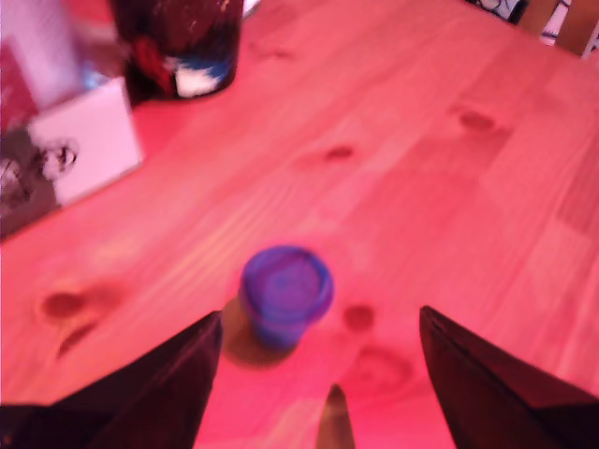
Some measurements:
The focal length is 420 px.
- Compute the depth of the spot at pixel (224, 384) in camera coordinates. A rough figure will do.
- 17 centimeters
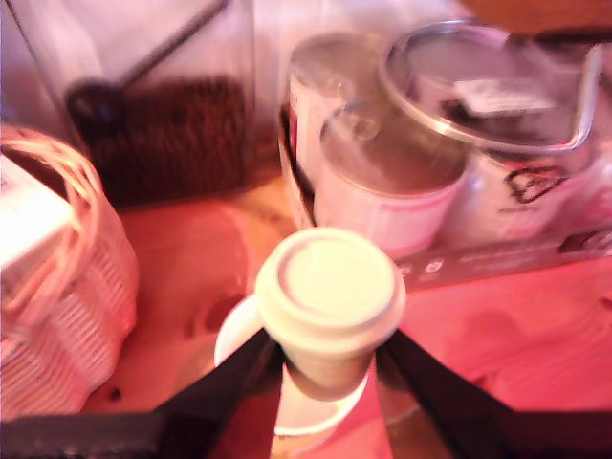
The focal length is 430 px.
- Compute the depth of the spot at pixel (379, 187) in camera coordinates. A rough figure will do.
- 26 centimeters
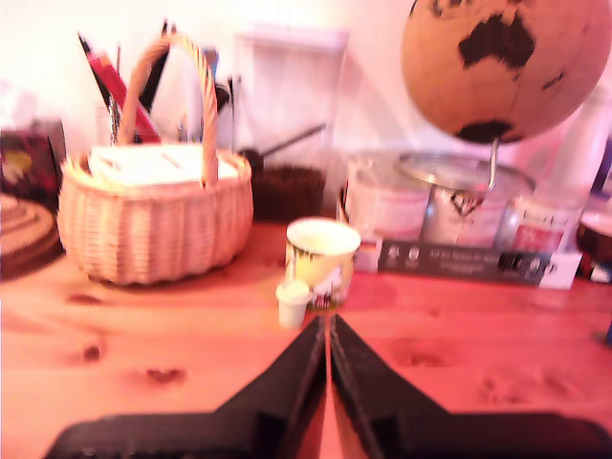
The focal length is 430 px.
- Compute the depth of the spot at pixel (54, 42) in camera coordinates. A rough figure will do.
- 63 centimeters
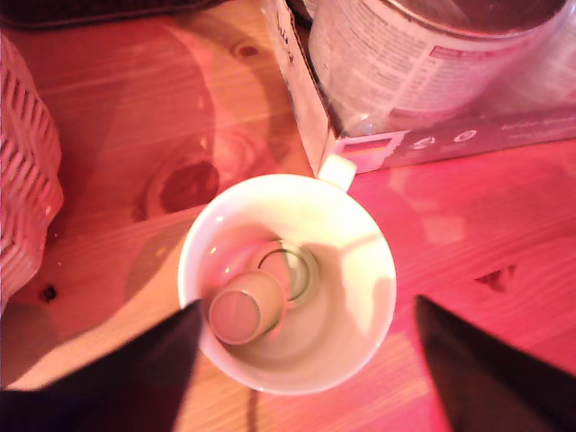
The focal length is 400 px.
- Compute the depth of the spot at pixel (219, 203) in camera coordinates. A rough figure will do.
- 16 centimeters
